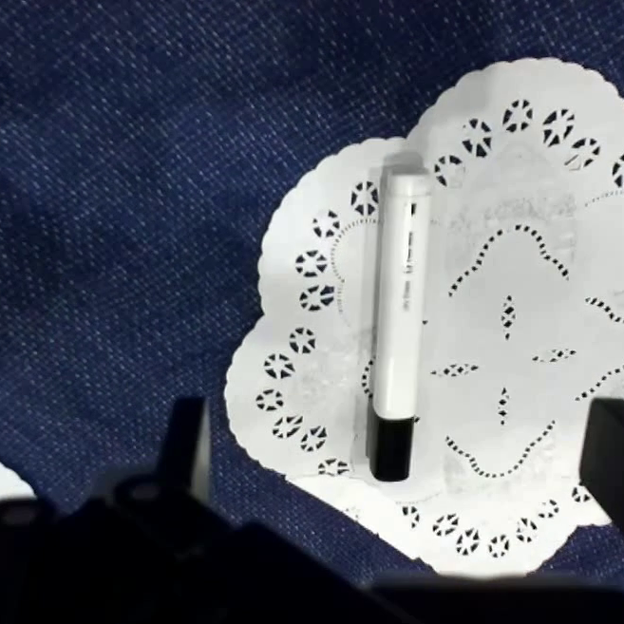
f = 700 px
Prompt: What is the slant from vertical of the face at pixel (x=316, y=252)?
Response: 88 degrees

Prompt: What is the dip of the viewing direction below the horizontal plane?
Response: 62 degrees

